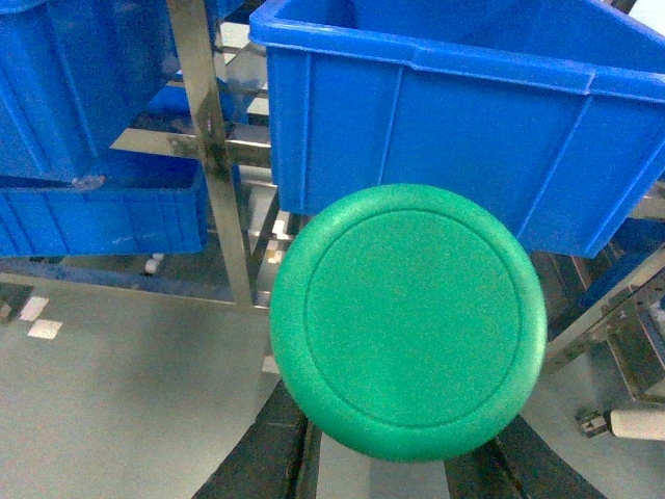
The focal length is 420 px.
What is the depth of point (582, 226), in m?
0.376
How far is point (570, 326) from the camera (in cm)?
81.4
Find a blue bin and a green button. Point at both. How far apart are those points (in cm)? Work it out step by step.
Blue bin: pixel (468, 125), depth ≈ 31.7 cm
Green button: pixel (407, 323), depth ≈ 6.5 cm
Offset in the image plane ≈ 14.2 cm
Depth offset = 31.7 - 6.5 = 25.2 cm
Distance = √(offset in the image plane² + depth offset²) = √(14.2² + 25.2²) = 28.9 cm
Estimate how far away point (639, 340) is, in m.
0.815
